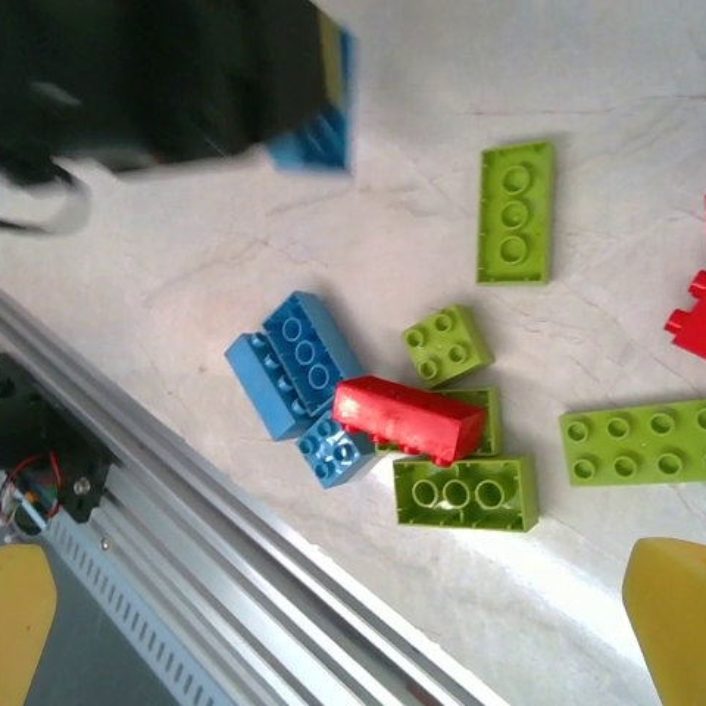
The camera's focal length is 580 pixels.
Q1. Suppose two copies of the lime green brick near (675,441) slid sideways at the same speed in opposite directions. Which way, left or right, is the one that exits the photo first going?
A1. Right.

Q2. Rotate the picture 270 degrees clockwise. Does the lime green brick near (675,441) end up below or above the red lego near (440,427)?
A2. Above.

